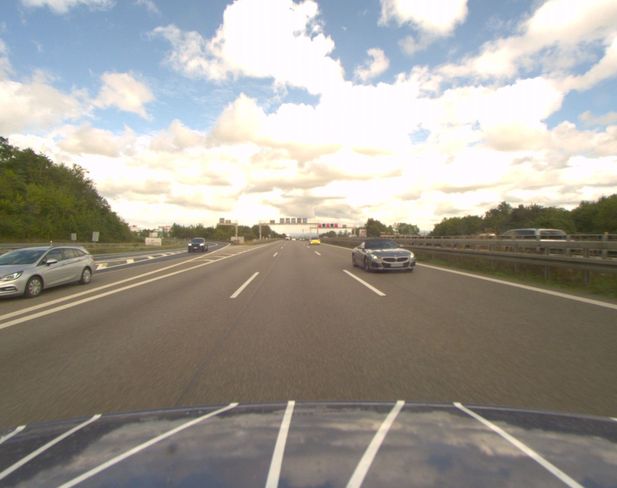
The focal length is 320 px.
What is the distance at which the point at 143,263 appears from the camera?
21.9m

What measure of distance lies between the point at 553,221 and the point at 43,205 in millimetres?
98882

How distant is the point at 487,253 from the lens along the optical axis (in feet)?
49.1

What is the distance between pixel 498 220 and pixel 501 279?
255 ft

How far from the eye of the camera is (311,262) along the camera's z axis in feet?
63.2

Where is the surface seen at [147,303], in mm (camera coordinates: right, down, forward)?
(-4312, 1574, 8385)

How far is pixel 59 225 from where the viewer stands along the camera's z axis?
5939 cm

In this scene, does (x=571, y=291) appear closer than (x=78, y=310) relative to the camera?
No

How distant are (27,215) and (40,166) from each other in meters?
26.4

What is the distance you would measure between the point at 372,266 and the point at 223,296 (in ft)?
29.6

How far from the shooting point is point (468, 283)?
34.3 feet

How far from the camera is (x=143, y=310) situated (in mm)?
7477

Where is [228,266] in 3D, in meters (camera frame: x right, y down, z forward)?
(-4.67, 1.29, 18.32)

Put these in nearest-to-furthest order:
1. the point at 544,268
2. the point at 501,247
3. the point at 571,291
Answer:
the point at 571,291 < the point at 544,268 < the point at 501,247

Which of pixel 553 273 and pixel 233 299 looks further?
pixel 553 273

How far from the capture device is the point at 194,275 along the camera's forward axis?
47.0ft

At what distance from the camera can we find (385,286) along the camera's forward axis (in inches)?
401

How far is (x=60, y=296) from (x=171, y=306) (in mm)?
4834

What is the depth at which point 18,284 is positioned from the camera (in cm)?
841

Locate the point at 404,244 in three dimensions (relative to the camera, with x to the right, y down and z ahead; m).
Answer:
(7.02, 0.02, 24.34)

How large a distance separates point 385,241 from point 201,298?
20993mm

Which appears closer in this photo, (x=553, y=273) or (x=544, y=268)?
(x=544, y=268)

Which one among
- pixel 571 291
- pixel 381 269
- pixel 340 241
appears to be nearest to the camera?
pixel 571 291
